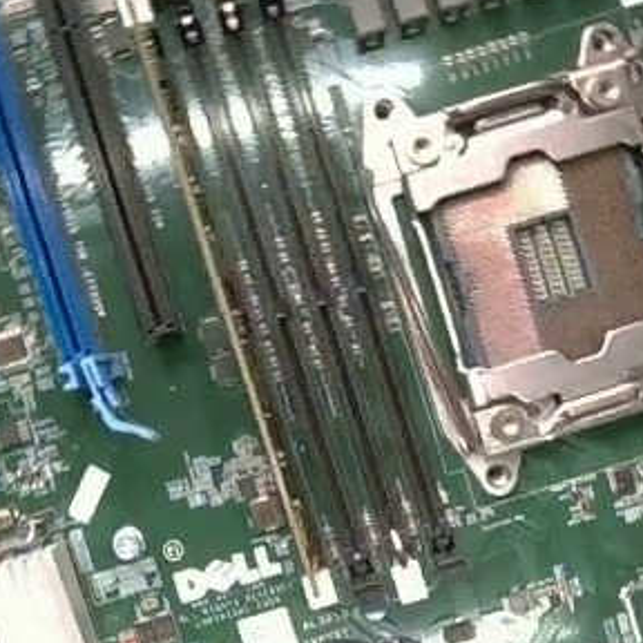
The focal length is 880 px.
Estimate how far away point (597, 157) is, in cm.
21.4
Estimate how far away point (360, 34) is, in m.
0.210
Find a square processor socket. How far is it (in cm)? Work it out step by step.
Position in the image: (561, 300)
Edge pixels: (496, 95), (601, 422)
Size in the image = √((601 − 496)² + (422 − 95)²) = 343 px
True size ≈ 8.3 cm
Depth = focal length × true size ÷ size in the image = 880 × 8.3 ÷ 343 = 21.3 cm
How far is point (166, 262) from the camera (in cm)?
21.7
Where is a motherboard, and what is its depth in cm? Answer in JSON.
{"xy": [184, 273], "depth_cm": 21.7}
